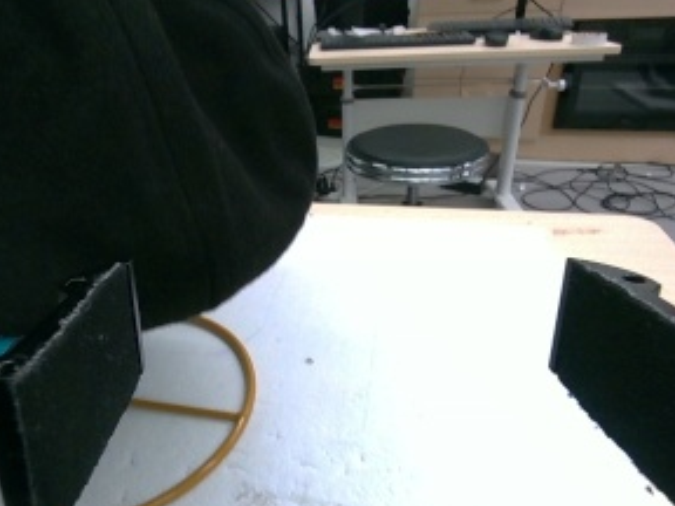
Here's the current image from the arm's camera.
Point (x=333, y=92) appears at a camera distance of 284.8 cm.
Point (x=207, y=439) appears at a camera distance of 24.6 cm.
Point (x=387, y=453) appears at a camera distance of 24.1 cm.
Point (x=141, y=486) appears at a camera distance of 22.2 cm.
Point (x=655, y=24) appears at a camera distance of 219.9 cm.
Point (x=1, y=504) appears at a camera distance of 21.3 cm.
